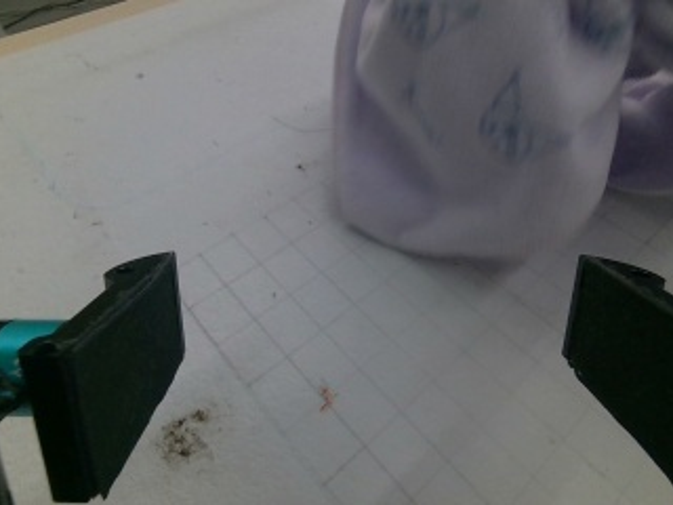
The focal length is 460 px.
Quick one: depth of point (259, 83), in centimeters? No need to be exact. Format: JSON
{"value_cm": 32}
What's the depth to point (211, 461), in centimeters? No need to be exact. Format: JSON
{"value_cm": 16}
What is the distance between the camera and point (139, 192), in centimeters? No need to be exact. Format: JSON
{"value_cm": 25}
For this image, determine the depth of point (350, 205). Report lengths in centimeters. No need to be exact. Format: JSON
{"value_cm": 23}
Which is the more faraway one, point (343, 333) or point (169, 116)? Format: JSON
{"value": "point (169, 116)"}
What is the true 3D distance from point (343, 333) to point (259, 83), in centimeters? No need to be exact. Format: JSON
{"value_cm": 21}
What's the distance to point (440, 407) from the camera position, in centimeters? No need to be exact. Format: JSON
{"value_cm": 18}
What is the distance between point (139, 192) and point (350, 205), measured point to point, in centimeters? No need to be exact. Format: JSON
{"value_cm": 12}
